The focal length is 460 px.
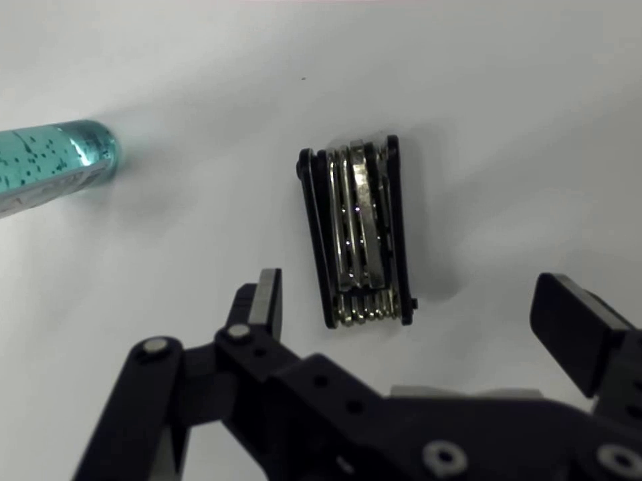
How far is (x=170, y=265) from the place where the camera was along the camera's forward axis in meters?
0.252

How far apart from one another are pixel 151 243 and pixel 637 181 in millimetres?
239

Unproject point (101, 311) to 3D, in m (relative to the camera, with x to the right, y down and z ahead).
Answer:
(-0.130, 0.042, 0.268)

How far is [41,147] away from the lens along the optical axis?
7.33 inches

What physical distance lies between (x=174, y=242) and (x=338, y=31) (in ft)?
0.445

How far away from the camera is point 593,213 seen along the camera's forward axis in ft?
0.704

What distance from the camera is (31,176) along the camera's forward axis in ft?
0.583

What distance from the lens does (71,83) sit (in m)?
0.226

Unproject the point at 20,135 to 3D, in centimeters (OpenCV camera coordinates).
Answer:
(-12.1, -4.2, 18.1)

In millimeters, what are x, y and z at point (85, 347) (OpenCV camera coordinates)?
(-145, 66, 278)

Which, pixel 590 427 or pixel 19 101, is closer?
pixel 590 427

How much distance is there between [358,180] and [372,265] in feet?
0.122

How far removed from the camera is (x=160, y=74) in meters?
0.219

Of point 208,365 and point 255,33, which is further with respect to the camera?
point 255,33

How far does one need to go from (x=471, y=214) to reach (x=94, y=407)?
0.260 meters

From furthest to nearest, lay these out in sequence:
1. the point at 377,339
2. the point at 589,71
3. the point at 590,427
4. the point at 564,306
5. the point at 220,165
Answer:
the point at 377,339
the point at 220,165
the point at 589,71
the point at 564,306
the point at 590,427

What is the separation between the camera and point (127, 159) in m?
0.235

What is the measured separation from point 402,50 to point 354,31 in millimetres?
23

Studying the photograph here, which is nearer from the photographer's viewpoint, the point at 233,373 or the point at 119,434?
the point at 119,434

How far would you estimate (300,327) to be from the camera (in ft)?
0.834

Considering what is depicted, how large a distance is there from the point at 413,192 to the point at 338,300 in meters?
0.064

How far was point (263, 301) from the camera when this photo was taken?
0.450 ft

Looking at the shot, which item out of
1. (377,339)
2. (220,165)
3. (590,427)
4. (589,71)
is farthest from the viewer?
(377,339)
